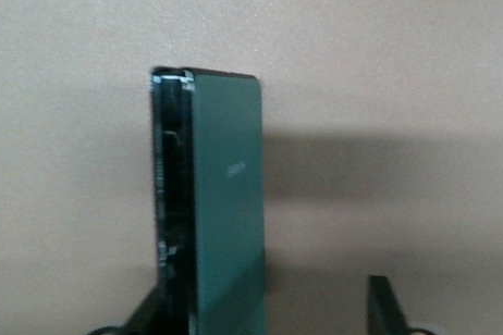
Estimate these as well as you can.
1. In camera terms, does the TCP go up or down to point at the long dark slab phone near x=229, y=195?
up
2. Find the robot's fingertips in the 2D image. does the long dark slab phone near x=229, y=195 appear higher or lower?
higher
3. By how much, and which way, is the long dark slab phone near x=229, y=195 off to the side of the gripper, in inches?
left: 0.5 inches
